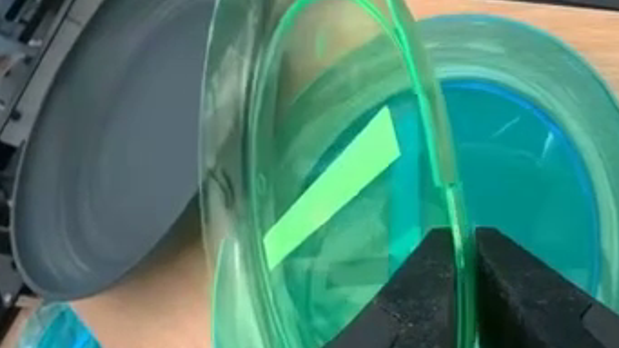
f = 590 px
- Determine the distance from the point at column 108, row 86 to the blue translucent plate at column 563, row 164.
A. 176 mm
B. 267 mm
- B.
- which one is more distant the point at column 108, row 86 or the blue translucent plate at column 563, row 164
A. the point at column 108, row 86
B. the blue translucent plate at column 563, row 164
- A.
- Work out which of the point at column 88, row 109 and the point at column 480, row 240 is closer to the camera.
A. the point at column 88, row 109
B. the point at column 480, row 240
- B.
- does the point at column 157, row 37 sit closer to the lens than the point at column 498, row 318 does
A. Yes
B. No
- B.
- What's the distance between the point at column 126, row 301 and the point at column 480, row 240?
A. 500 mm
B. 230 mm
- B.
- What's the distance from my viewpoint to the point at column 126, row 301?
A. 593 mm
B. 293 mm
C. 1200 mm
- B.
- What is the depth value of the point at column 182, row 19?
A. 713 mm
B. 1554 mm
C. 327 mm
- C.
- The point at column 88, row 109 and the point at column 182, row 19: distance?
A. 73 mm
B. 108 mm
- A.
